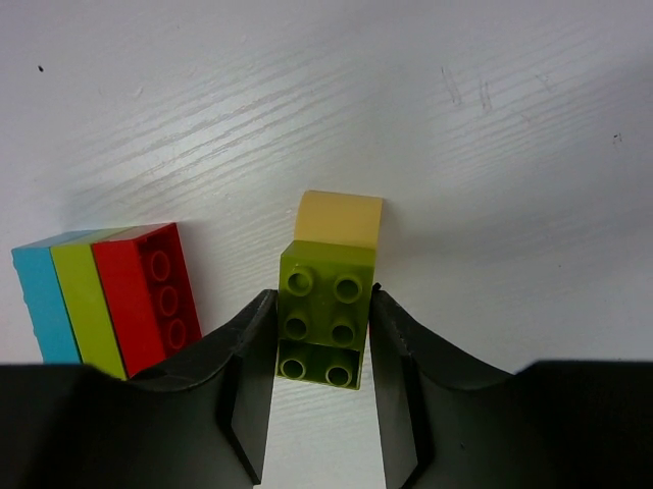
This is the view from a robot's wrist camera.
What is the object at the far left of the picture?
a blue toy brick
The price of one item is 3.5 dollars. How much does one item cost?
3.5 dollars
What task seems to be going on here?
The gripper seems to be picking up or placing toy bricks.
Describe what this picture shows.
Black gripper fingers are around a green toy brick with a yellow one next to it, while blue, lime green and red bricks sit side by side to the left on a pale surface.
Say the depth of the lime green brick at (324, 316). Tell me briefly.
13.5 centimeters from the camera.
